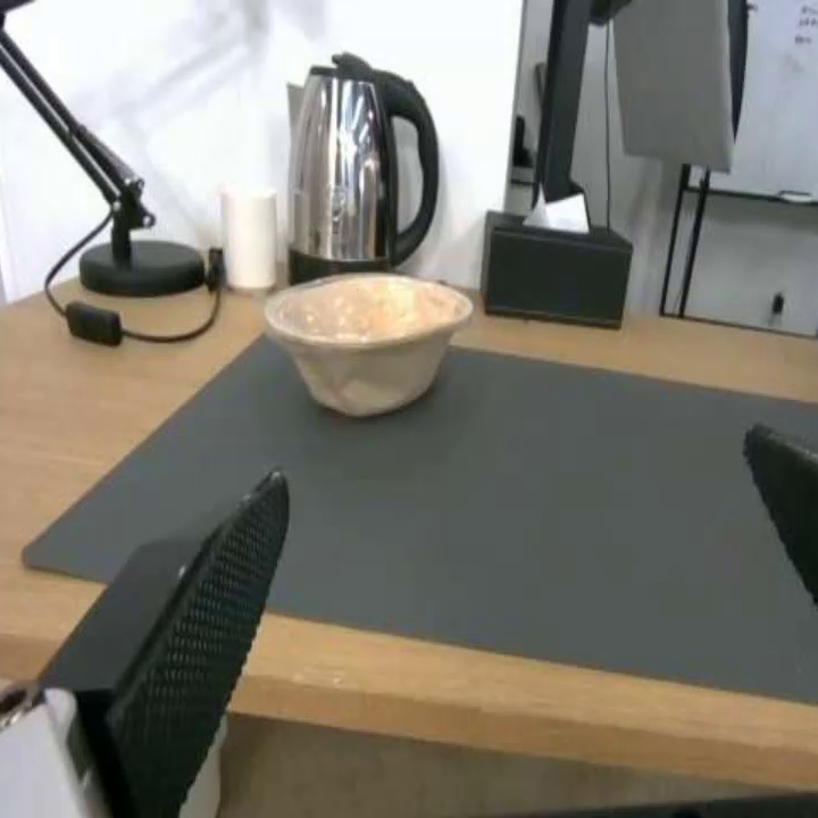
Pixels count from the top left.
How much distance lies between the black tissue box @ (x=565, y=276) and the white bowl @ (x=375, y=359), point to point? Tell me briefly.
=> The estimated distance from the white bowl @ (x=375, y=359) to the black tissue box @ (x=565, y=276) is 16 in.
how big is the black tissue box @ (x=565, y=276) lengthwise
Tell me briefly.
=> The overall length of the black tissue box @ (x=565, y=276) works out to 8 in.
